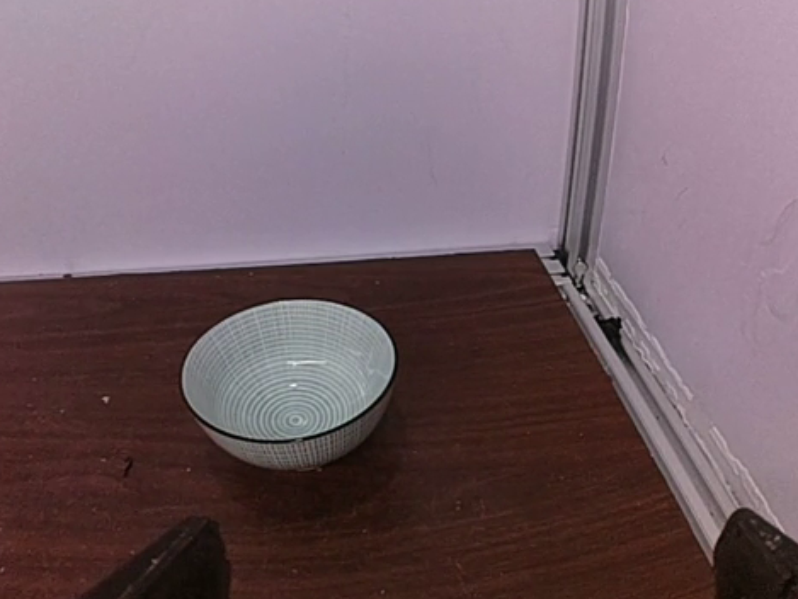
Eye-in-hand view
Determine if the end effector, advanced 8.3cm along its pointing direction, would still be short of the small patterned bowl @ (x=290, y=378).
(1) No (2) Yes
(2) Yes
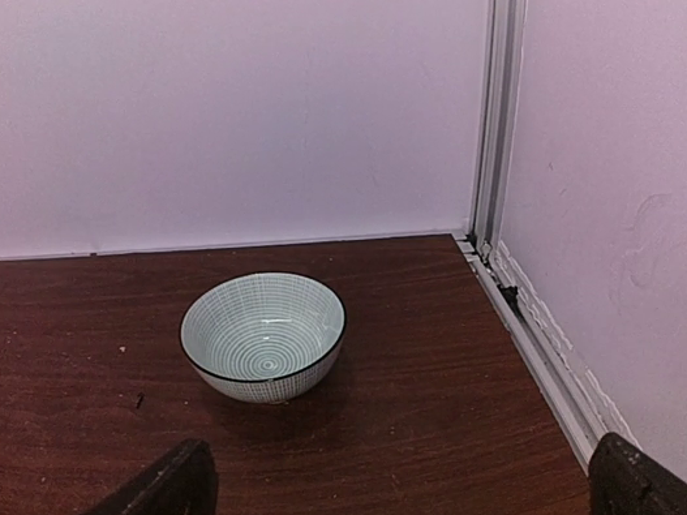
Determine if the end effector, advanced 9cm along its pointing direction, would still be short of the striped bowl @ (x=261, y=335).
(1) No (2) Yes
(2) Yes
